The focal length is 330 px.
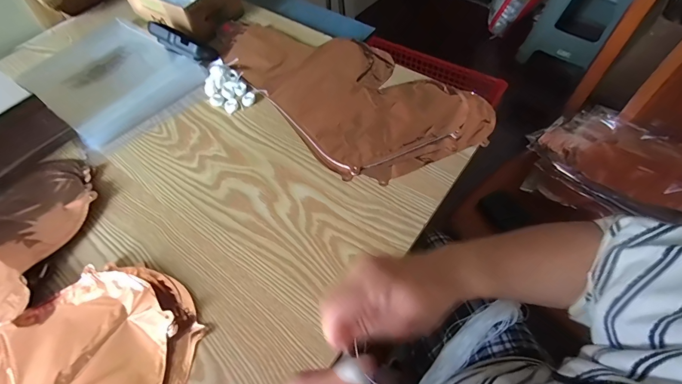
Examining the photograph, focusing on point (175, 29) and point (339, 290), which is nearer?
point (339, 290)

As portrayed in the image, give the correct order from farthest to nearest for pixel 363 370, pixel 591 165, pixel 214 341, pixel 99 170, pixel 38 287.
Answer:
pixel 591 165
pixel 99 170
pixel 38 287
pixel 214 341
pixel 363 370

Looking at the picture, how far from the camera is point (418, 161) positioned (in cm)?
44.6

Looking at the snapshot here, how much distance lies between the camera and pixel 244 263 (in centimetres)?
38.1

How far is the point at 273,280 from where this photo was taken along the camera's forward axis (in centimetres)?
36.9

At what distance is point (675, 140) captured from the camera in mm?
738

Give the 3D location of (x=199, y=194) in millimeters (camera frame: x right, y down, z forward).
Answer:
(-188, 3, 435)

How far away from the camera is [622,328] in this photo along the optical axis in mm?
247

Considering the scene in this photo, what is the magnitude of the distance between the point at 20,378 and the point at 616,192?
0.961 m

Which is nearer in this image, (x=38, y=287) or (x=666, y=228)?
(x=666, y=228)

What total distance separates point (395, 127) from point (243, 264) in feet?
0.895

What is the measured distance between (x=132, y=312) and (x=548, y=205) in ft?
2.607

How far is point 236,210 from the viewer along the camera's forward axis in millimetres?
420

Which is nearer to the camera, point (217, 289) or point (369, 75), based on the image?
point (217, 289)

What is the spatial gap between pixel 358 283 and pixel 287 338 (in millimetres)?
147

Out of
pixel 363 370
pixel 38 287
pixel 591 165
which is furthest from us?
pixel 591 165

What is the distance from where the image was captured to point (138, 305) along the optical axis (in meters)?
0.352

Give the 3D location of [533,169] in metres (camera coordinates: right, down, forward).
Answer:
(0.433, -0.050, 0.740)

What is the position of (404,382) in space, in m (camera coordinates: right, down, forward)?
(0.094, 0.279, 0.482)

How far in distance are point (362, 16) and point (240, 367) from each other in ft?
4.407

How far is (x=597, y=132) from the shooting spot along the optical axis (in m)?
0.772

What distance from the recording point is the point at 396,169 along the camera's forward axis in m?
0.438

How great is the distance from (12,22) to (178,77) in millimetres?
398
